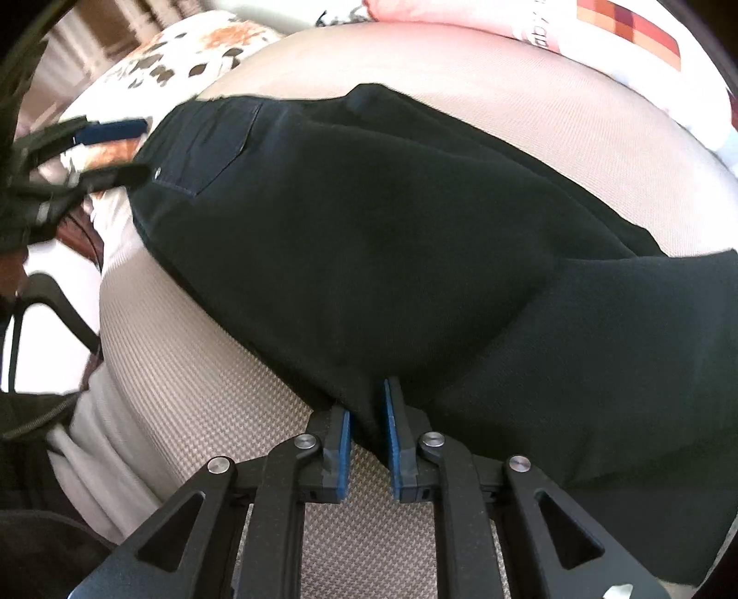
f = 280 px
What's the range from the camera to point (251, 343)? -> about 14.7 cm
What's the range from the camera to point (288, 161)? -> about 16.7 cm
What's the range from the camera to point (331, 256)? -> about 14.6 cm
